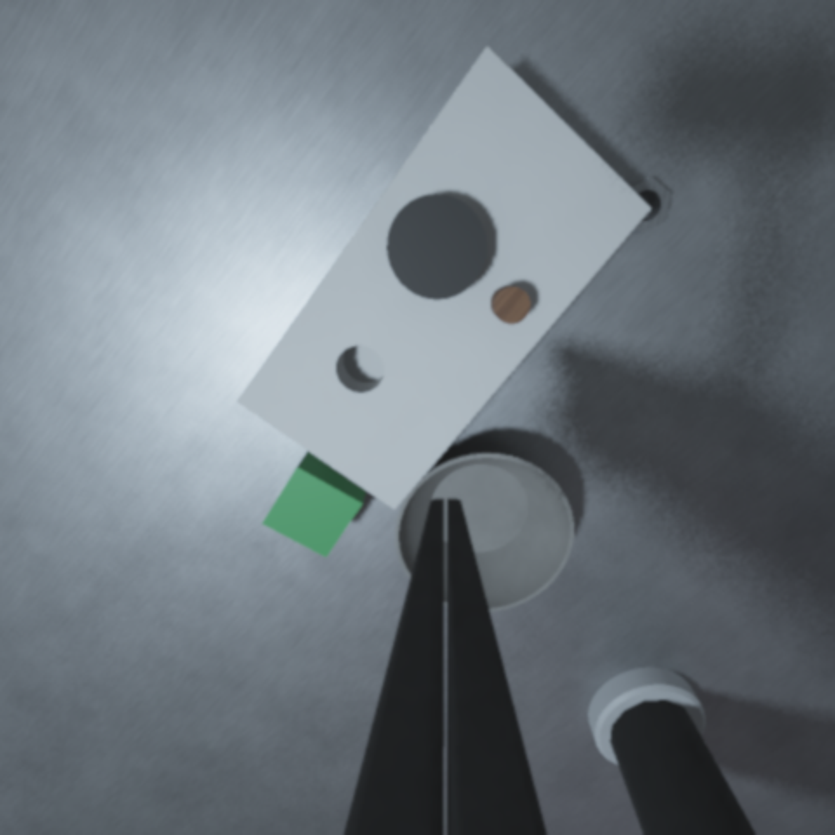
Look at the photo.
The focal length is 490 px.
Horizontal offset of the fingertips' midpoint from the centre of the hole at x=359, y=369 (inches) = 1.8 inches
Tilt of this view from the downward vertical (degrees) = 18 degrees
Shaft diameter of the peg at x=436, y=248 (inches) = 1.8 inches
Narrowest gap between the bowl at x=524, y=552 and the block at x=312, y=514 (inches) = 0.9 inches
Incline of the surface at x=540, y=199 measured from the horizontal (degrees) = 0 degrees
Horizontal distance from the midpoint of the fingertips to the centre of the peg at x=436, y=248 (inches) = 3.1 inches
